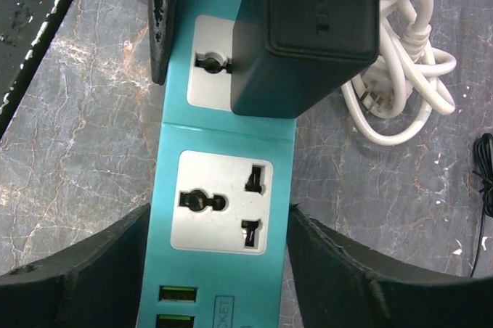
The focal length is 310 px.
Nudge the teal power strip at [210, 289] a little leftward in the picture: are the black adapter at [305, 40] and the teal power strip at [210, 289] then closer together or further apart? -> further apart
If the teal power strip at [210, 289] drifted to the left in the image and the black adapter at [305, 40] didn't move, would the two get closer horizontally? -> no
